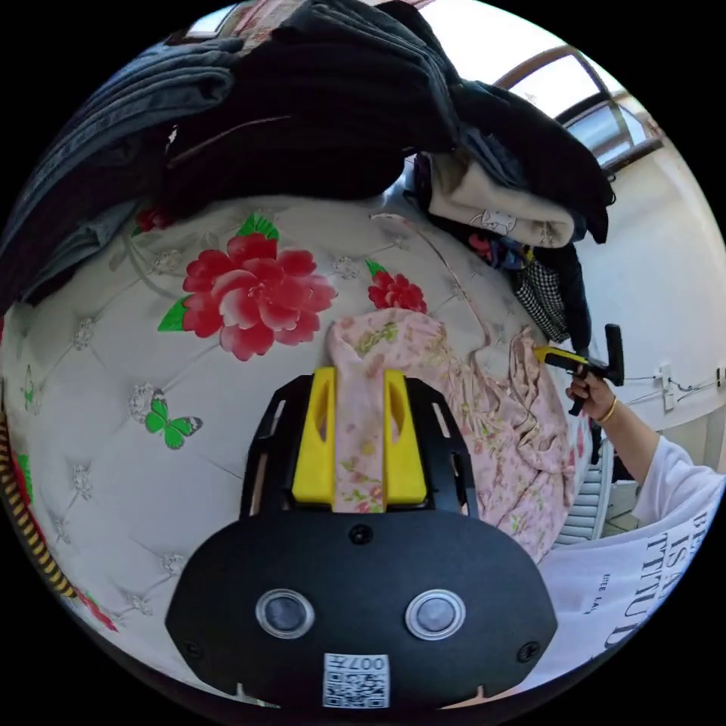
Prompt: what's the gap in depth from pixel (420, 485) to pixel (383, 263)
I need it in cm. Leave out the unit.
Response: 20.5

Prompt: What depth does the camera see pixel (424, 460) at? I need it in cm. Leave out the unit.
Response: 7.2

Prompt: Can you tell me whether pixel (451, 547) or pixel (184, 381) is closer to the camera?
Response: pixel (451, 547)

Prompt: Can you measure pixel (383, 263) to pixel (294, 523)? I need it in cm. Leave out the unit.
Response: 29.3

